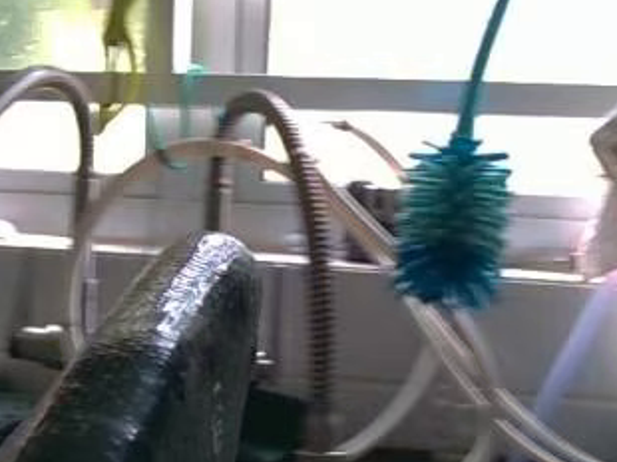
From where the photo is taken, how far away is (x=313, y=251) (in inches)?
15.86

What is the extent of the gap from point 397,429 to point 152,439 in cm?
47.5

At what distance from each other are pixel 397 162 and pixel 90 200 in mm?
210

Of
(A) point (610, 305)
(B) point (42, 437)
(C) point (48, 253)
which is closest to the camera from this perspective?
(B) point (42, 437)

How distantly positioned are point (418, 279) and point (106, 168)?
0.288 m

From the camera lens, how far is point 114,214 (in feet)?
1.927

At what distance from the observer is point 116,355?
0.227ft

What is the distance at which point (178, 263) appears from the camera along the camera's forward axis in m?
0.088

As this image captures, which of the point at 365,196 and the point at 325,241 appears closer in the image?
the point at 325,241

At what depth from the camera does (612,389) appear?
47.7 centimetres

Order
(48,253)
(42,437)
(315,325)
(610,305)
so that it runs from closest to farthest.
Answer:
(42,437) → (315,325) → (610,305) → (48,253)

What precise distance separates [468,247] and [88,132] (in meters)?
0.289

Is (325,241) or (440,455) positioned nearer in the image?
(325,241)

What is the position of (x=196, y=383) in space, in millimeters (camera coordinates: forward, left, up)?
(72, 10, -14)

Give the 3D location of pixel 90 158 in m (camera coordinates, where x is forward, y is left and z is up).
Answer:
(0.560, 0.147, 0.049)

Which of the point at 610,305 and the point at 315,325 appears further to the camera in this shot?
the point at 610,305

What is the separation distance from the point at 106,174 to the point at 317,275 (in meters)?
0.247

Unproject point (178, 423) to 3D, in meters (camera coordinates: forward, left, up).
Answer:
(0.067, 0.011, -0.016)

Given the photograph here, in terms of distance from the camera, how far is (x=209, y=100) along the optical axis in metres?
0.586

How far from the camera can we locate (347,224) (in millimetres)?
435

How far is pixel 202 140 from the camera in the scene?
528 millimetres

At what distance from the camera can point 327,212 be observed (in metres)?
0.432

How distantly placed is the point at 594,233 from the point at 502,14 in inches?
5.93
